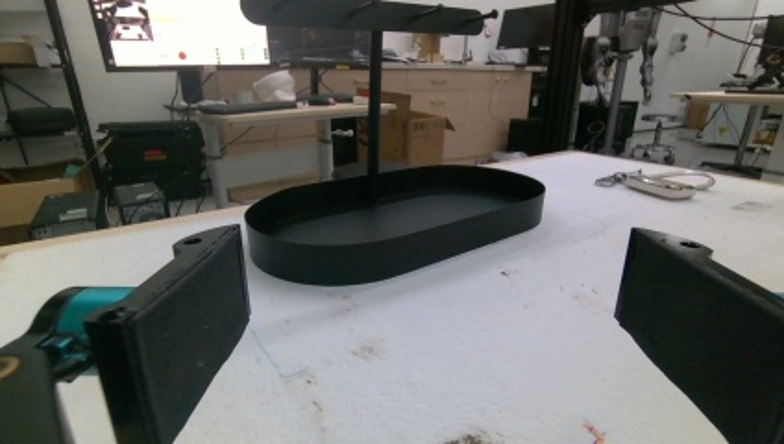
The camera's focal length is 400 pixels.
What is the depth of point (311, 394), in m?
0.181
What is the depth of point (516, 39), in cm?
309.7
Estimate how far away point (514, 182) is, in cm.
44.9
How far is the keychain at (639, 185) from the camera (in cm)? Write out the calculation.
Real span ~ 14.3 cm
Edges: (600, 185), (710, 185)
Apparent span = 710 - 600 = 110 px
Depth = focal length * real span / apparent span = 400 * 14.3 / 110 = 52.0 cm
